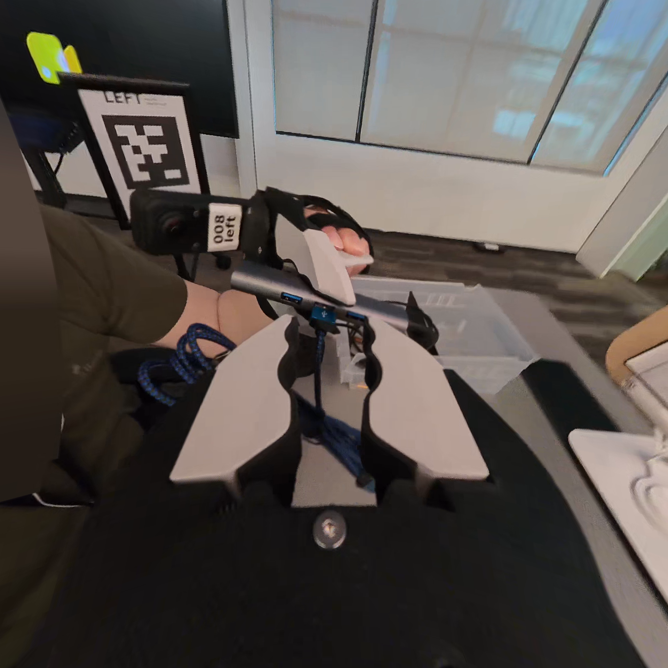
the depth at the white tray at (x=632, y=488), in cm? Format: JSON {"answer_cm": 38.8}
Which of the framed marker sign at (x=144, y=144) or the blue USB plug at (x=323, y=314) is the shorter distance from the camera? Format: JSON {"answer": "blue USB plug"}
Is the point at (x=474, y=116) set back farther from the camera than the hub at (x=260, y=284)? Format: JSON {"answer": true}
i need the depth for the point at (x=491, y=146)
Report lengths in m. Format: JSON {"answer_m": 2.449}
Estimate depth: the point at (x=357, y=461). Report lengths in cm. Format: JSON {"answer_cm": 14.0}
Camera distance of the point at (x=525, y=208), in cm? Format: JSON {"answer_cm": 271.2}
